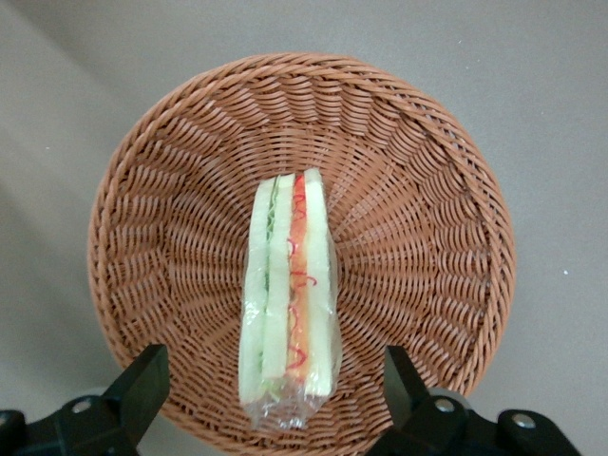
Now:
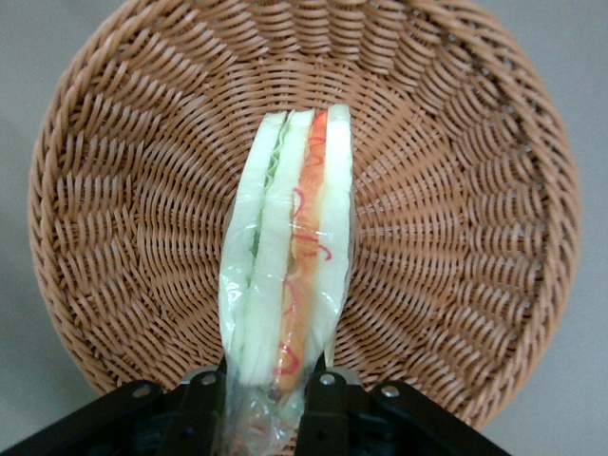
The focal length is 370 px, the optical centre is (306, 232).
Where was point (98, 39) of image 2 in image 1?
[140, 126]
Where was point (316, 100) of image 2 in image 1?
[309, 158]
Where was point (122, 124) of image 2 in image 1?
[156, 185]
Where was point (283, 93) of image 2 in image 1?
[282, 154]
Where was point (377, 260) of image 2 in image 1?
[363, 283]
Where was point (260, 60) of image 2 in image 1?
[263, 128]
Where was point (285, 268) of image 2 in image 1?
[288, 296]
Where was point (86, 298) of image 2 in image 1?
[133, 323]
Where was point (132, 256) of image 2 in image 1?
[165, 287]
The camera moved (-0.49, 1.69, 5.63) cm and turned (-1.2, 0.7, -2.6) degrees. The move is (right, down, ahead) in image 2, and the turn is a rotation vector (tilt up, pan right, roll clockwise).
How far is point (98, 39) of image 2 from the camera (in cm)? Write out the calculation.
Match in image 1: (140, 126)
Lens distortion: small
With the camera's turn undone = (140, 126) rotated by (1.2, -0.7, 2.6) degrees = (139, 109)
Parallax in y = 109 - 39 = 70 px
Pixels from centre = 109 - 232 = -123 px
Depth = (focal length * move down - pixels from centre * move ahead) / parallax = (370 * 1.69 - (-123) * 5.63) / 70 = (625.3 - (-692.49)) / 70 = 1317.79 / 70 = 18.8 cm
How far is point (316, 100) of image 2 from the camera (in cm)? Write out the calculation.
Match in image 1: (309, 158)
Lens distortion: small
With the camera's turn undone = (309, 158) rotated by (1.2, -0.7, 2.6) degrees = (308, 150)
Parallax in y = 150 - 100 = 50 px
Pixels from centre = 150 - 232 = -82 px
Depth = (focal length * move down - pixels from centre * move ahead) / parallax = (370 * 1.69 - (-82) * 5.63) / 50 = (625.3 - (-461.66)) / 50 = 1086.96 / 50 = 21.7 cm
